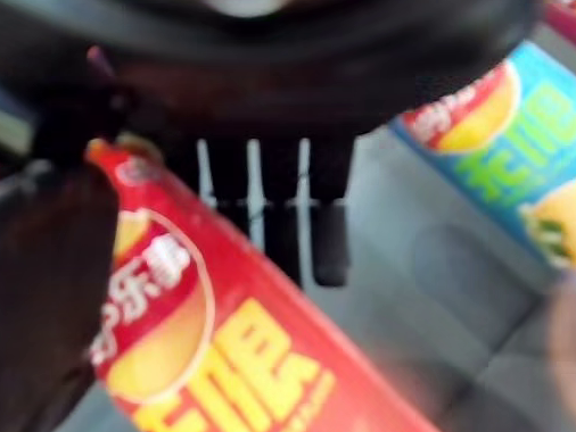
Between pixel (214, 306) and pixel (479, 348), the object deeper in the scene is pixel (479, 348).
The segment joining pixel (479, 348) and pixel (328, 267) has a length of 0.19 m.
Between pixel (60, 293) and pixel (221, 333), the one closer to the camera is pixel (60, 293).
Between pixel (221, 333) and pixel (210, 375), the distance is 0.01 m.
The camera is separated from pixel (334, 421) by 0.09 m.
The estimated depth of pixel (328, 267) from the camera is 0.12 m.
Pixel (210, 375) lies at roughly 0.09 m from the camera.
